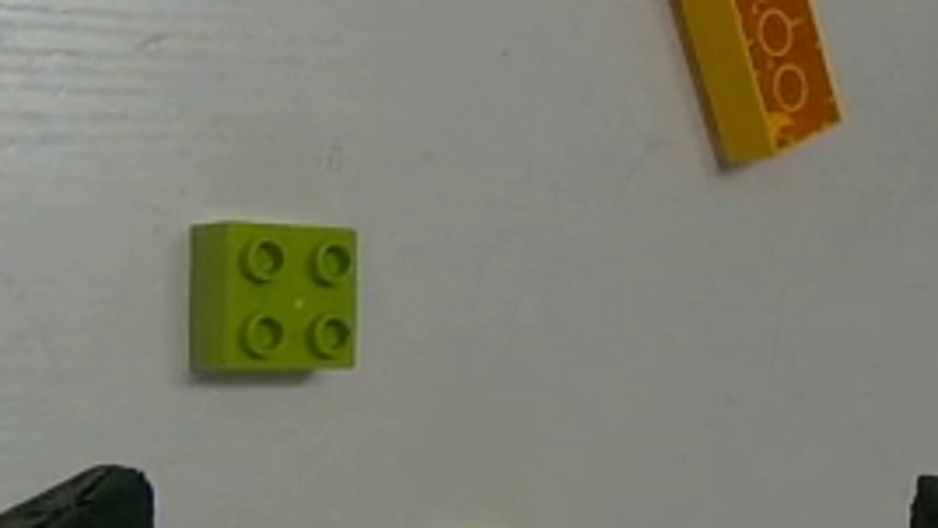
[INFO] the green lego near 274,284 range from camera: 296 mm
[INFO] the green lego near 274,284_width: 35 mm
